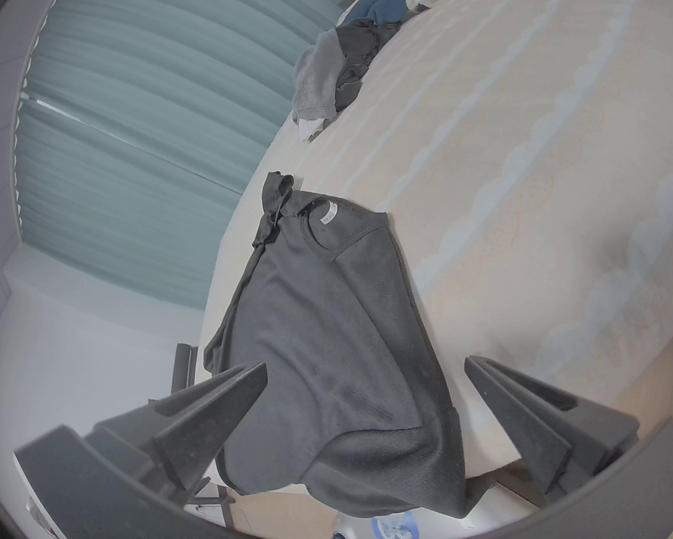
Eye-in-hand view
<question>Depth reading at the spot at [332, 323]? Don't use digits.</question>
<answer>Eighteen centimetres.</answer>
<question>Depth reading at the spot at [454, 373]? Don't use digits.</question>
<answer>Nine centimetres.</answer>
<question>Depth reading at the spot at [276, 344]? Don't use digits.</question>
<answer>Twenty-six centimetres.</answer>
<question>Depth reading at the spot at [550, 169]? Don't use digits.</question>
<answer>Seven centimetres.</answer>
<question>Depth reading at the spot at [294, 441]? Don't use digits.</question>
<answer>Eighteen centimetres.</answer>
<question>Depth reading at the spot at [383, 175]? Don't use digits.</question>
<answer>Nineteen centimetres.</answer>
